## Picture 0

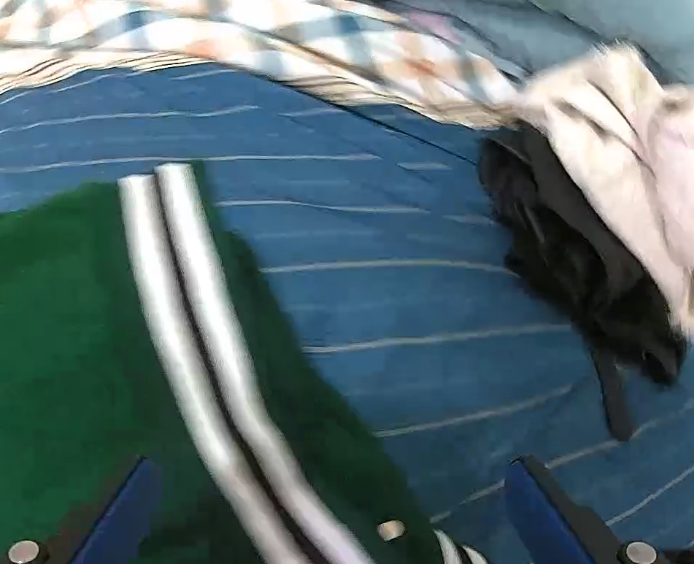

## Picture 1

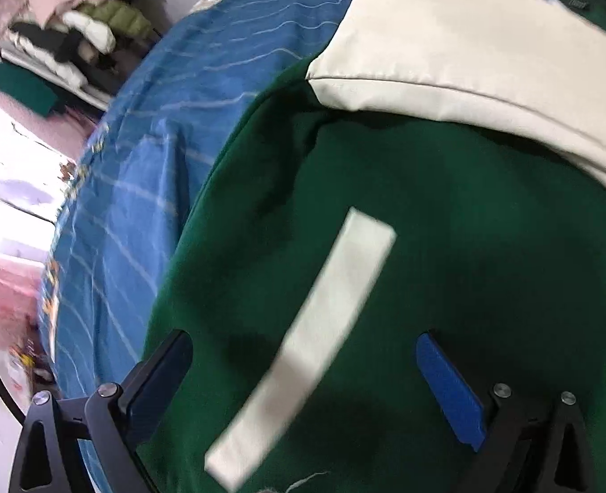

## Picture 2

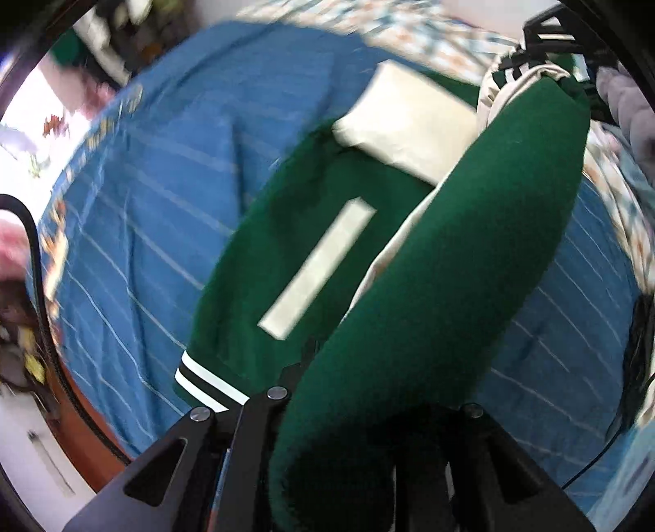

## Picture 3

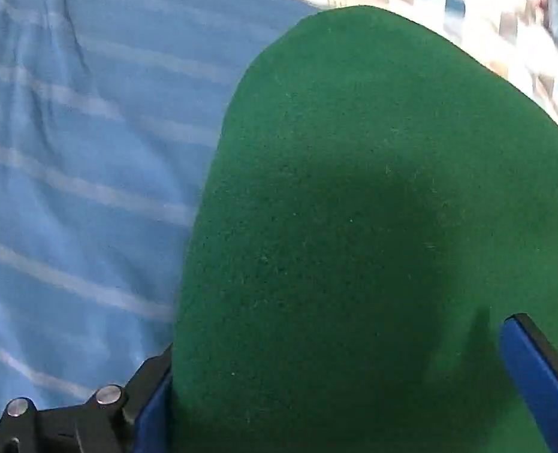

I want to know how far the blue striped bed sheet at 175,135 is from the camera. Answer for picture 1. The blue striped bed sheet at 175,135 appears at a camera distance of 23.3 cm.
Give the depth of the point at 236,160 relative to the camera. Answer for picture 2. The point at 236,160 appears at a camera distance of 25.3 cm.
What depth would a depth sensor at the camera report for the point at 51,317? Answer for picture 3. The distance between the lens and the point at 51,317 is 19.4 cm.
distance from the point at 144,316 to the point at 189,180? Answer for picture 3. distance from the point at 144,316 to the point at 189,180 is roughly 9.4 cm
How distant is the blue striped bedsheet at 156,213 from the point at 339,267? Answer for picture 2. In the real scene, the point at 339,267 and the blue striped bedsheet at 156,213 are separated by 22.7 cm, point to point.
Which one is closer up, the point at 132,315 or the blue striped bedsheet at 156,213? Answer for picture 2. Comparing the point at 132,315 with the blue striped bedsheet at 156,213, the nearer to the camera is the point at 132,315.
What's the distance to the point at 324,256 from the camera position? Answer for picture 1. Measured from the camera, the point at 324,256 is 12.6 cm away.
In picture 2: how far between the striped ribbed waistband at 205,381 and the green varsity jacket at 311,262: As the crow flies, the striped ribbed waistband at 205,381 to the green varsity jacket at 311,262 is 14.0 cm.
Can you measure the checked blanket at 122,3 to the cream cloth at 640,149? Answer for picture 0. The vector from the checked blanket at 122,3 to the cream cloth at 640,149 has a length of 56.3 cm.
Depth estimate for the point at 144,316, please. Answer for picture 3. The photo places the point at 144,316 at a depth of 21.3 cm.
